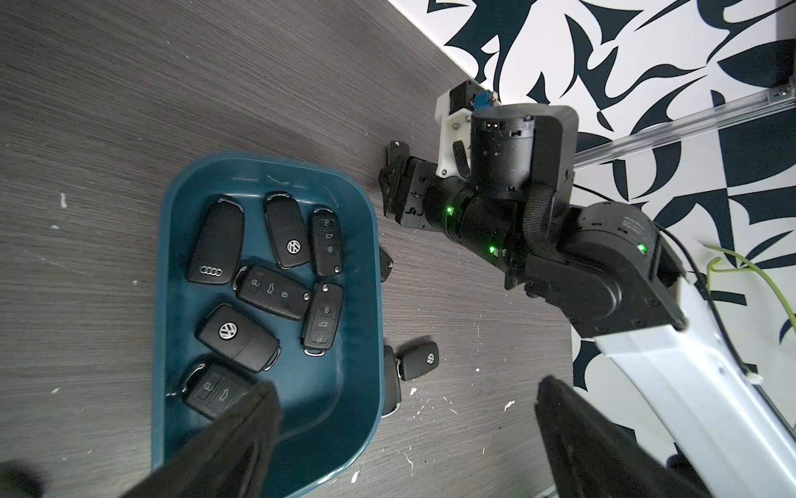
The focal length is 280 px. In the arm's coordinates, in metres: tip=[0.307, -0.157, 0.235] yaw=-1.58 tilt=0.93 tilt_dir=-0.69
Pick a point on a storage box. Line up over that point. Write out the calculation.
Storage box: pixel (319, 388)
Spot straight below the gripper: (259, 339)
Error right in the image ≈ 0.065 m
Error up in the image ≈ -0.051 m
Image right, in the arm's axes = (cos(yaw), sin(yaw)) = (cos(-1.58), sin(-1.58)) = (-0.009, -1.000)
Image up, in the arm's axes = (-sin(yaw), cos(yaw)) = (1.000, -0.009)
Move = error right × image right + error up × image up = 0.065 × (-0.009, -1.000) + (-0.051) × (1.000, -0.009) = (-0.052, -0.065) m
Target = tip + move = (0.307, -0.157) + (-0.052, -0.065) = (0.255, -0.222) m
Distance to move = √((-0.052)² + (-0.065)²) = 0.083 m
Lined up before moving (within 0.02 m)? 0.083 ≥ 0.02, so no
